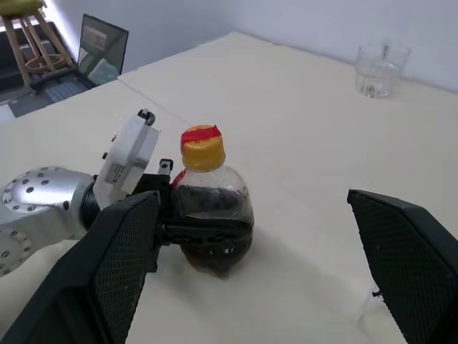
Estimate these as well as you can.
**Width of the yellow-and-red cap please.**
0.030 m

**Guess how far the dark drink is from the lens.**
0.239 m

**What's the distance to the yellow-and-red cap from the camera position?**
0.194 m

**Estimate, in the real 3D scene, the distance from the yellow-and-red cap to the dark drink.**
0.099 m

